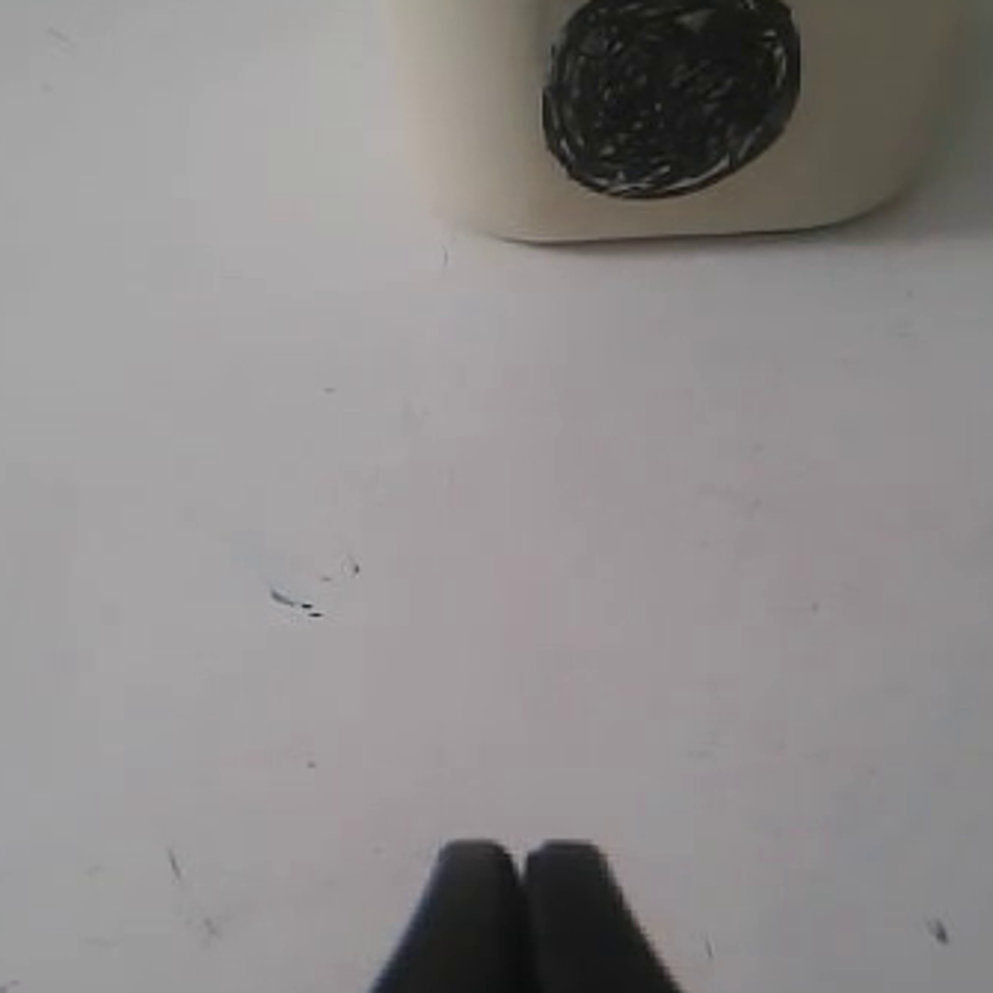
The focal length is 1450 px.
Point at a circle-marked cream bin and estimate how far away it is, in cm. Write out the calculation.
Location: (712, 75)
Edge pixels: (401, 77), (947, 77)
Apparent size = 947 - 401 = 546 px
Physical size ≈ 15.1 cm
Depth = focal length × physical size / apparent size = 1450 × 15.1 / 546 = 40.1 cm
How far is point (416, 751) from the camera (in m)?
0.291
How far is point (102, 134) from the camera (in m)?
0.491
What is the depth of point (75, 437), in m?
0.372
